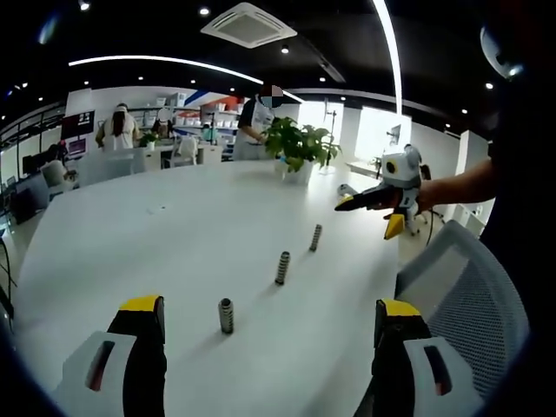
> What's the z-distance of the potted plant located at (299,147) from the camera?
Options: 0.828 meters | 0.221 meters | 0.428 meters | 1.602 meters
0.828 meters
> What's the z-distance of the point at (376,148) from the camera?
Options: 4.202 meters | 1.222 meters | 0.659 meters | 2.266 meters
4.202 meters
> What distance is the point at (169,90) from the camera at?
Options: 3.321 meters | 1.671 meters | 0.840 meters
3.321 meters
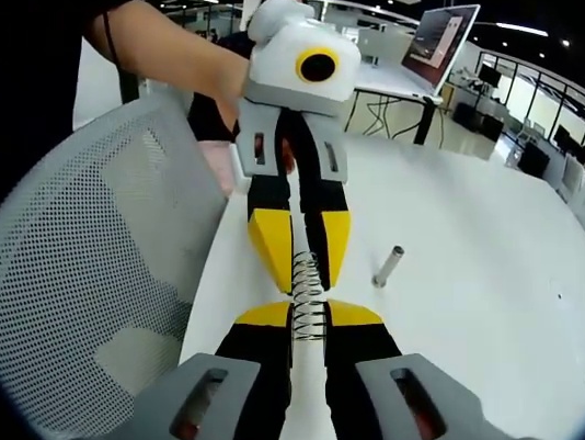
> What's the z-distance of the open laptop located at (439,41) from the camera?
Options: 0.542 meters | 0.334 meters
0.334 meters
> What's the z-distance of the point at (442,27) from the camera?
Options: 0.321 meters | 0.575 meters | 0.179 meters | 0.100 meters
0.321 meters
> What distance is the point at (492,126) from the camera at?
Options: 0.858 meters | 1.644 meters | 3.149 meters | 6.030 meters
3.149 meters
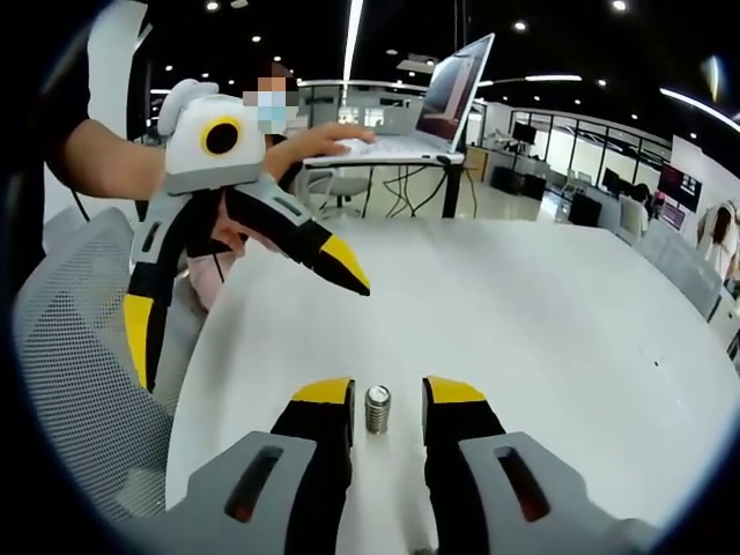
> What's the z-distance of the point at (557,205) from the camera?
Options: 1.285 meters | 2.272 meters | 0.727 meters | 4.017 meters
4.017 meters
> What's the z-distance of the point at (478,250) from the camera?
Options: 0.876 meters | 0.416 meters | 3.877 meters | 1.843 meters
0.416 meters
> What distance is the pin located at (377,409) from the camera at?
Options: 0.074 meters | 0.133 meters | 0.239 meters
0.133 meters
